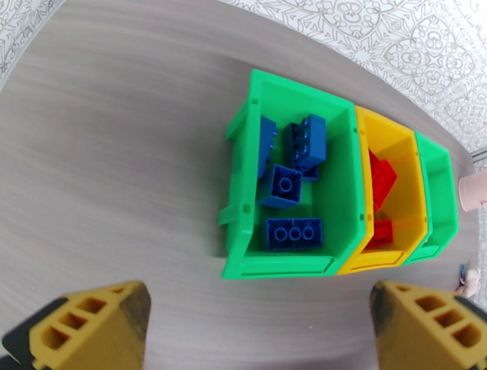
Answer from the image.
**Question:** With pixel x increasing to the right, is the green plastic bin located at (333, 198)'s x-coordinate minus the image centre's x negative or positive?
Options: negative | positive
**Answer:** positive

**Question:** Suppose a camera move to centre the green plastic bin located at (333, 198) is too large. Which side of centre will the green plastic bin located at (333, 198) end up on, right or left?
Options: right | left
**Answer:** left

